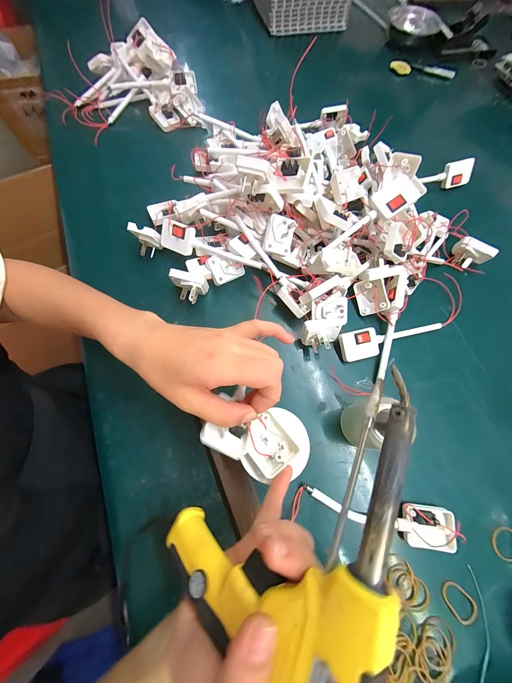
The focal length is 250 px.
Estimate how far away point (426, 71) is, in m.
0.56
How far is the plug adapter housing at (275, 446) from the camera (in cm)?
22.1
